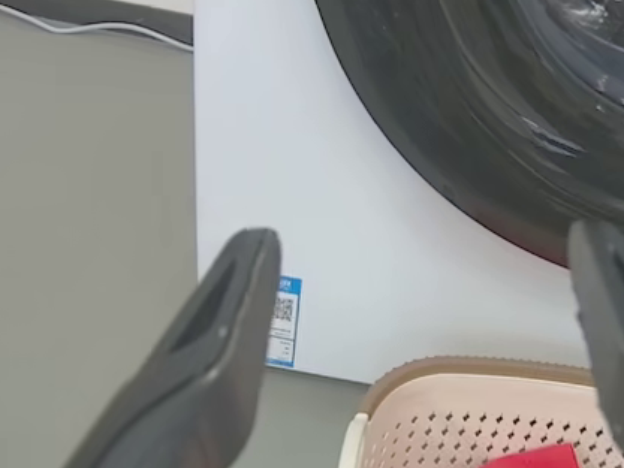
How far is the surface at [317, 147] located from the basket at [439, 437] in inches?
It comes to 9.7 inches.
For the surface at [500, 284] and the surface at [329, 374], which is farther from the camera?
The surface at [329, 374] sits farther back.
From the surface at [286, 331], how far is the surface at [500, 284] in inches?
About 7.5 inches apart.
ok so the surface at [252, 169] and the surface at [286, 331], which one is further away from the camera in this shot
The surface at [286, 331] is further.
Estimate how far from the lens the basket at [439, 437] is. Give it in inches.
Maybe 22.9 inches.
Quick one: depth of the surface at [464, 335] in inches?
About 24.0 inches from the camera.
